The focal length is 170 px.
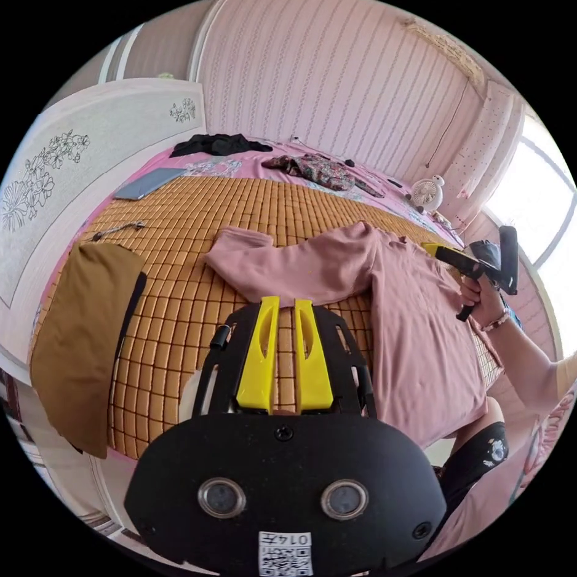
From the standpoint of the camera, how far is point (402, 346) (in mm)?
261

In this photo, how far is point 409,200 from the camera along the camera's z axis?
2.976ft

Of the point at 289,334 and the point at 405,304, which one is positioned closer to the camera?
the point at 289,334

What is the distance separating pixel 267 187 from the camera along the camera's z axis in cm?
50.7

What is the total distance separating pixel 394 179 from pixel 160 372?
1.948 meters

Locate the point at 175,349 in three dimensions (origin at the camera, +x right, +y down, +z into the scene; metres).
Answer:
(-0.153, 0.081, 0.196)

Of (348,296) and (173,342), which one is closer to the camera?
(173,342)

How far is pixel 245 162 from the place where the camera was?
643mm

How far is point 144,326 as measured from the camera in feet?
0.659

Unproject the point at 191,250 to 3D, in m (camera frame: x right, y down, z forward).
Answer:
(-0.186, -0.074, 0.298)

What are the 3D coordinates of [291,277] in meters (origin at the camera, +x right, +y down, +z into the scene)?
(0.005, -0.019, 0.294)

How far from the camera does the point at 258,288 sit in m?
0.263

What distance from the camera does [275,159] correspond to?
1.966 feet

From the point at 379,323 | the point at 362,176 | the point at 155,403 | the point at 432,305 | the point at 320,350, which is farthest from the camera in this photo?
the point at 362,176

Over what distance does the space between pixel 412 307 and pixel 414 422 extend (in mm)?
238

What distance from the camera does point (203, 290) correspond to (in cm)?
25.4

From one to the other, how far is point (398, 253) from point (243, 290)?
434 millimetres

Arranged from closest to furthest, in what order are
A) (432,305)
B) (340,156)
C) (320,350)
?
(320,350), (432,305), (340,156)

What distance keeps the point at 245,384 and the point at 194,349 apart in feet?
0.591

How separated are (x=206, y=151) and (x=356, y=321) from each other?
102.2 cm

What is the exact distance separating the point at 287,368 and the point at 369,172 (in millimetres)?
1435

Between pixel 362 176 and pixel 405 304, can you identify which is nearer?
pixel 405 304

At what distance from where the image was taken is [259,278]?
274 mm
